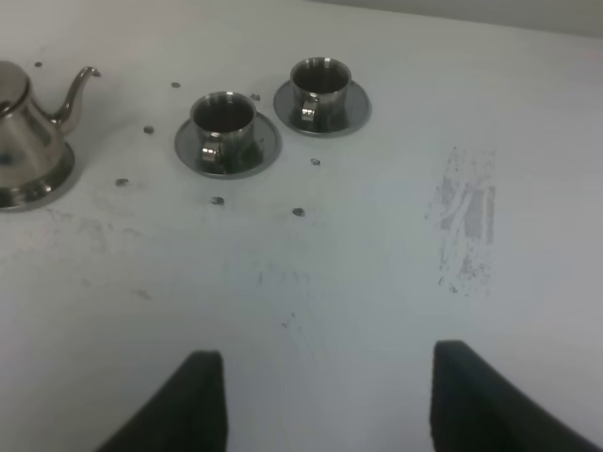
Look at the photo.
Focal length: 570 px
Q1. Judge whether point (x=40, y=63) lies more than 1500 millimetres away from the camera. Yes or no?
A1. No.

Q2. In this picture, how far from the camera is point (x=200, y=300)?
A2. ~41.6 centimetres.

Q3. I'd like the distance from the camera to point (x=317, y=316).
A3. ~40.8 centimetres.

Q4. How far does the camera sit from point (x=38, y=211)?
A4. ~47.3 centimetres.

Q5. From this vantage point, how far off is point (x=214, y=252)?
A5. ~44.6 centimetres.

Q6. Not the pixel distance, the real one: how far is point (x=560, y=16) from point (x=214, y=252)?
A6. ~50.2 centimetres.

